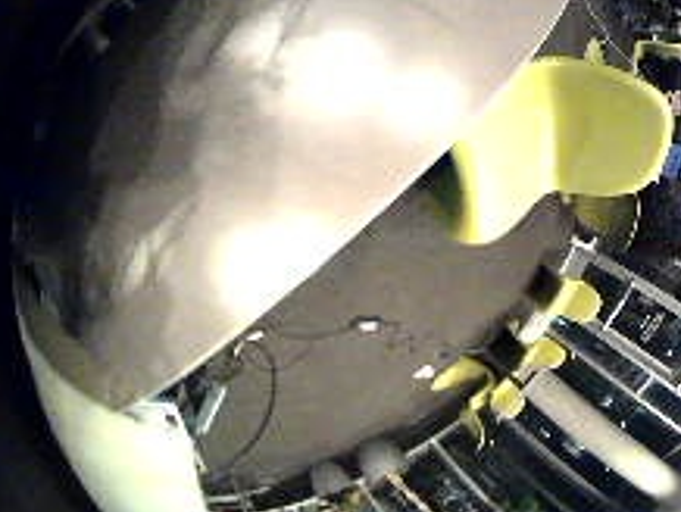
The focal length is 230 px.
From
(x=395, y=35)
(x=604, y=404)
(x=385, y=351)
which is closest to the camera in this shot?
(x=395, y=35)

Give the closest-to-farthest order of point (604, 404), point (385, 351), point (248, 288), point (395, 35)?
1. point (395, 35)
2. point (248, 288)
3. point (385, 351)
4. point (604, 404)

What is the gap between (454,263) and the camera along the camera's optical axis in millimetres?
1342

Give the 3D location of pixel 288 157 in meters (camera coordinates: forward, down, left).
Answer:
(0.087, -0.036, 0.021)

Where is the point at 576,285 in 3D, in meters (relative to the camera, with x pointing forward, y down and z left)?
(1.597, 0.363, -2.389)

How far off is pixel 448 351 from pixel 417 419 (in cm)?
140.3

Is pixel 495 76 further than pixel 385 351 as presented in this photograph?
No

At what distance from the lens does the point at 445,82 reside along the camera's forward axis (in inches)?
3.36

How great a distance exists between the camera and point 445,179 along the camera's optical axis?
33.52 inches

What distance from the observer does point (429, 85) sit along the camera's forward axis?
8.5cm

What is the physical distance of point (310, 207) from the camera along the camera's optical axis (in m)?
0.099

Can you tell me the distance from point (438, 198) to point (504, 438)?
14.066 ft

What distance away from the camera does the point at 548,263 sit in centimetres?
199.3

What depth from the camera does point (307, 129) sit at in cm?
8.3

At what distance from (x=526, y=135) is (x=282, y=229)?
28.62 inches

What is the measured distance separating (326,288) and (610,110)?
1253 mm

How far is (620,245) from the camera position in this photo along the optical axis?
1.765ft

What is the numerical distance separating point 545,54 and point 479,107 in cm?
163.9

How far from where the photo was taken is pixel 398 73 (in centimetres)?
7.9

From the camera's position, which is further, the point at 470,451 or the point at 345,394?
the point at 470,451

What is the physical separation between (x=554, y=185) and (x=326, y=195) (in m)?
0.932

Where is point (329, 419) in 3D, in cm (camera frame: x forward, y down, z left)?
(171.9, 128.8, 18.2)

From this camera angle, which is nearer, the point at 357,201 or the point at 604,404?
the point at 357,201
